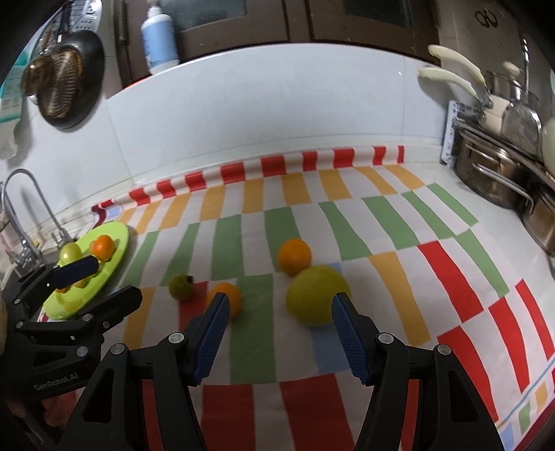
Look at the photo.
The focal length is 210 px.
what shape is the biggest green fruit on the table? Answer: Round, roughly a sphere
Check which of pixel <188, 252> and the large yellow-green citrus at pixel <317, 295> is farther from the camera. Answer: Pixel <188, 252>.
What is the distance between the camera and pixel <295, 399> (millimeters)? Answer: Approximately 124 mm.
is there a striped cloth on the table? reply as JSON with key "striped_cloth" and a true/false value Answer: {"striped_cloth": true}
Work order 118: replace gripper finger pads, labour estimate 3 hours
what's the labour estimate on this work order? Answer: The labour estimate is 3 hours.
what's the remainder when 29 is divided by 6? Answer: The remainder is 5, since 6 times 4 is 24.
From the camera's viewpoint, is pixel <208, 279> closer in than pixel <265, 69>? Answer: Yes.
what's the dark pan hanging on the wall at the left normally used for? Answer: It's normally used for frying or cooking food on a stove.
